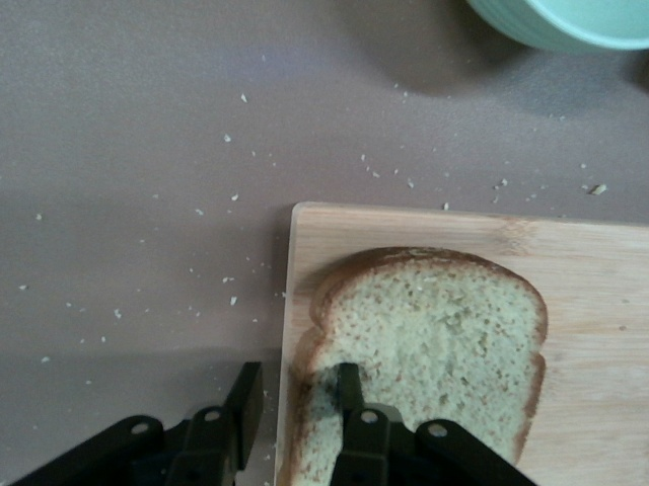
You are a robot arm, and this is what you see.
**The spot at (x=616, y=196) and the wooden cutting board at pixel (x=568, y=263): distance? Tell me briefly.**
Approximately 5 centimeters.

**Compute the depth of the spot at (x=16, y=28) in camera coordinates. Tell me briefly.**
Looks like 14 centimeters.

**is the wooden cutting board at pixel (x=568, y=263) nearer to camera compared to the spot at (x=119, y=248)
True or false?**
False

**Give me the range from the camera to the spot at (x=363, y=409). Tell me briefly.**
Somewhere near 12 centimeters.

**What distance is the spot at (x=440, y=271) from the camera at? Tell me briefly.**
About 15 centimeters from the camera.

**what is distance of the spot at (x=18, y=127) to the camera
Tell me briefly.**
Depth: 14 centimeters.

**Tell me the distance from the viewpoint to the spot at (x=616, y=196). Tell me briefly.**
Estimated at 20 centimeters.

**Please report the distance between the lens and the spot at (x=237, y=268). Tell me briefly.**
17 centimeters.

